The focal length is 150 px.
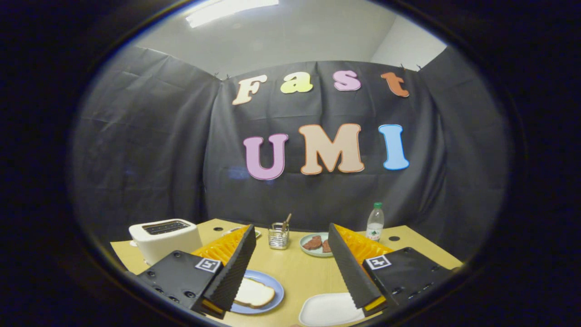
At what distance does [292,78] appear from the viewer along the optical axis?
0.934 m

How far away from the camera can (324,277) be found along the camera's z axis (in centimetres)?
32.2

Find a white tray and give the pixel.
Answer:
(327, 309)

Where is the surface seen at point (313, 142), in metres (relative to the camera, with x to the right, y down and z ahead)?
(0.109, -0.180, 0.862)

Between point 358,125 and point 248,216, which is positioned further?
point 248,216

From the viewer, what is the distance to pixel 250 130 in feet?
3.223

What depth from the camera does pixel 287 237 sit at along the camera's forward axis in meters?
0.572

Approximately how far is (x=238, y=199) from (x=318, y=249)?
0.667 m

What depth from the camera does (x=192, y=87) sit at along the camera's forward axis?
0.804 m

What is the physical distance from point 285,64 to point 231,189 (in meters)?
1.246

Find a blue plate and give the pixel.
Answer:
(278, 285)

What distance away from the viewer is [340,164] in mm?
814

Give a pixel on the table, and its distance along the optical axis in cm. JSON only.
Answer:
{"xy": [295, 272], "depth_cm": 36.5}

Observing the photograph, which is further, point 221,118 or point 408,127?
point 221,118

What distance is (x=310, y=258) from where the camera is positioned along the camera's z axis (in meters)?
0.455

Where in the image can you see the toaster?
[166,238]

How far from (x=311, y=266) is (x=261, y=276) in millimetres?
177

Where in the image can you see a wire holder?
(278, 238)

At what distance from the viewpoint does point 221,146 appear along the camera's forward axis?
999 mm

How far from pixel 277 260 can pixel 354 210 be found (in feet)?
1.748

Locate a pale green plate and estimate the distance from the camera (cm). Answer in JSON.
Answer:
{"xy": [303, 241], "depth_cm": 58.1}

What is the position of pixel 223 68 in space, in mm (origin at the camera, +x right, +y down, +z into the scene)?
(-747, -1214, 1063)

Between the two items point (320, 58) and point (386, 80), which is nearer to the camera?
point (386, 80)
